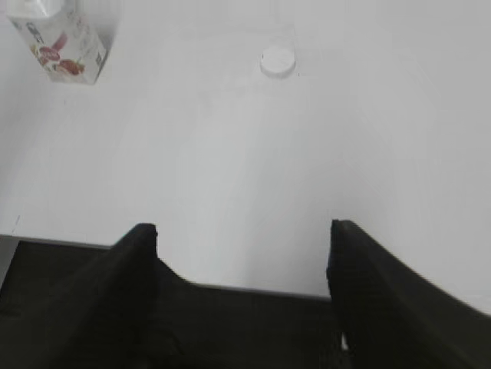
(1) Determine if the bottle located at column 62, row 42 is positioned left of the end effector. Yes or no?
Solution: Yes
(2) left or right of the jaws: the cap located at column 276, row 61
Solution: Right
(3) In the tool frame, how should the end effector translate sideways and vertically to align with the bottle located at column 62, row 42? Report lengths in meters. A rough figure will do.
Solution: 0.18 meters left, then 0.03 meters up
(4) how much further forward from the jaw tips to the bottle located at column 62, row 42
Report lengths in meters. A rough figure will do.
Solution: About 0.30 meters
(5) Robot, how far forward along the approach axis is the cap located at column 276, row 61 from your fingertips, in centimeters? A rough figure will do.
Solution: About 34 centimeters
